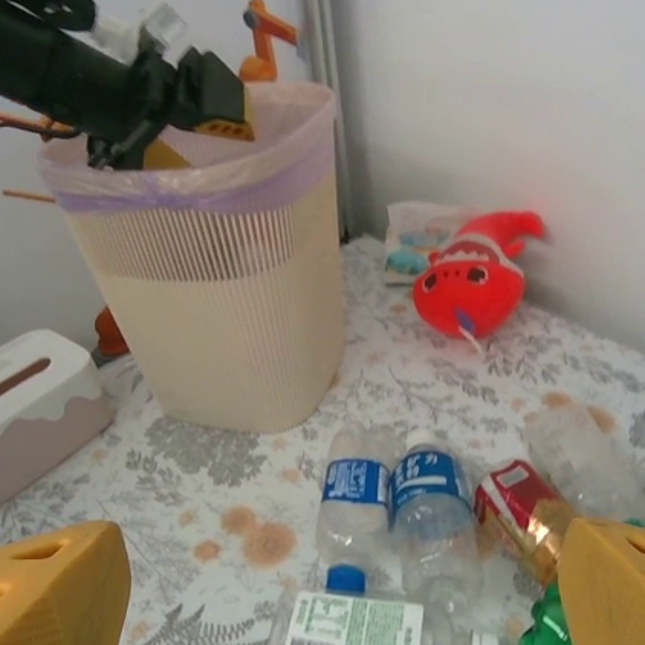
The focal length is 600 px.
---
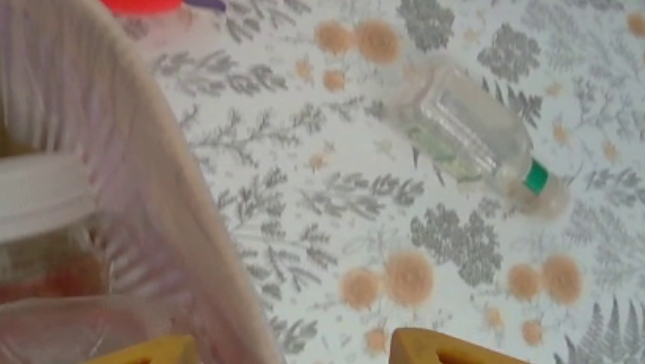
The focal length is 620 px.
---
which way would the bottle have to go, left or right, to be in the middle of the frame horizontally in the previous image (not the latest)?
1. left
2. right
1.
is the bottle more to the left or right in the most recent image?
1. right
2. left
1.
